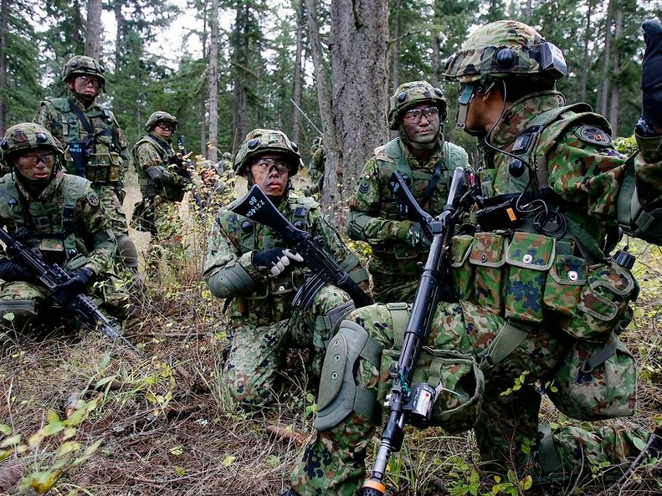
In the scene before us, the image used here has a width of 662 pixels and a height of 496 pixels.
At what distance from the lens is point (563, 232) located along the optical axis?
1.87 m

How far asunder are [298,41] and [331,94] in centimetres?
1840

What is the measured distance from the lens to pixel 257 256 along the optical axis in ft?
11.4

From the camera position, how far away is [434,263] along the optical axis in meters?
2.10

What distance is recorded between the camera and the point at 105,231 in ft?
16.7

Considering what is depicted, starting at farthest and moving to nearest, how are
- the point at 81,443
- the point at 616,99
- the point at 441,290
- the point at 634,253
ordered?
the point at 616,99
the point at 634,253
the point at 81,443
the point at 441,290

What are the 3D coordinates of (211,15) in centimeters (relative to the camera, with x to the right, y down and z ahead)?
(-437, -852, 1749)

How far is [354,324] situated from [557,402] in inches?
38.3

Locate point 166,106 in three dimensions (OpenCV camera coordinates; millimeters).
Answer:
(-6857, -5922, 20058)

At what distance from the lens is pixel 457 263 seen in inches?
82.8

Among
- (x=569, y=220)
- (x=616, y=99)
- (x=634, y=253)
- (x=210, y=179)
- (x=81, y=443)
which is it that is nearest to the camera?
(x=569, y=220)

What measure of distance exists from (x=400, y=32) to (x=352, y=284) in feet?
56.9

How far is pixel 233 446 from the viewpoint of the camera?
295cm

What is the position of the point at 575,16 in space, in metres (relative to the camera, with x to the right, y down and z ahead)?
(7.49, -7.11, 14.34)

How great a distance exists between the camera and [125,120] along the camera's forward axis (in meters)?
22.6

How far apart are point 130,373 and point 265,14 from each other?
22538 millimetres

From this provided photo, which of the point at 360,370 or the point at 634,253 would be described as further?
the point at 634,253

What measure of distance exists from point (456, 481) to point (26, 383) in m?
3.09

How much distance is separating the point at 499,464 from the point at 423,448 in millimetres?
418

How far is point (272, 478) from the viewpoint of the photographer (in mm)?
2523

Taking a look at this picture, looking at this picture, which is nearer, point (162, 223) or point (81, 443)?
point (81, 443)

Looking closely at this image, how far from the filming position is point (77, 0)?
19.5m

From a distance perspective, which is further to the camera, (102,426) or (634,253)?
(634,253)
